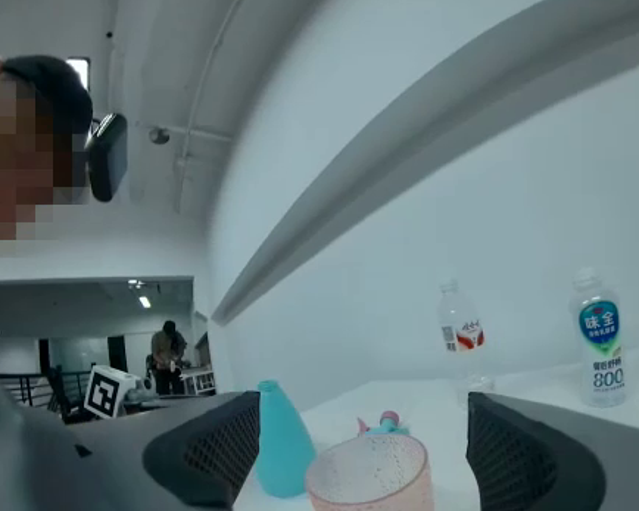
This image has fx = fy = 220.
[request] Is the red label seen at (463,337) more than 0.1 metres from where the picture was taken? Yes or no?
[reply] yes
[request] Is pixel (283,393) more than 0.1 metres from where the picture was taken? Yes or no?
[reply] yes
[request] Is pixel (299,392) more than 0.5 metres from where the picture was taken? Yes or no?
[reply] yes
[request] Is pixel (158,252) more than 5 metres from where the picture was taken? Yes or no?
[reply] no
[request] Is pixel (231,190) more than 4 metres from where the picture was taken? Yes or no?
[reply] no
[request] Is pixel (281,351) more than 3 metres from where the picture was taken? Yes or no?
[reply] no
